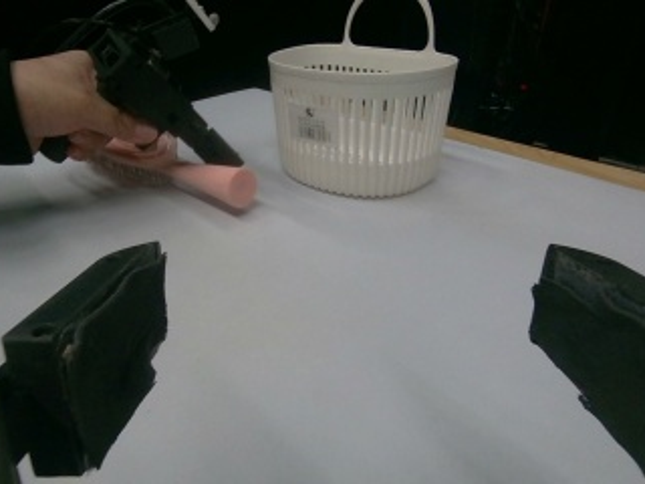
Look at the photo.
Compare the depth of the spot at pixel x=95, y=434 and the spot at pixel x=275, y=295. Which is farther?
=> spot at pixel x=275, y=295
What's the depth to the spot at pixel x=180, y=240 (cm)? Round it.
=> 31
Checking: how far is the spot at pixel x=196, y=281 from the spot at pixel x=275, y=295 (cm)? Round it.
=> 5
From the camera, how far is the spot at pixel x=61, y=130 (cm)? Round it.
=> 31
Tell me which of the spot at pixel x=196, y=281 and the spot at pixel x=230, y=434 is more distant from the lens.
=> spot at pixel x=196, y=281
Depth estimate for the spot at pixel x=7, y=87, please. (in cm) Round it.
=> 28
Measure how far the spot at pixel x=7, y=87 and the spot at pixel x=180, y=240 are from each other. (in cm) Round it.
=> 15
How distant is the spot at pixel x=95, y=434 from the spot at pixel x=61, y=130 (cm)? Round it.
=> 31
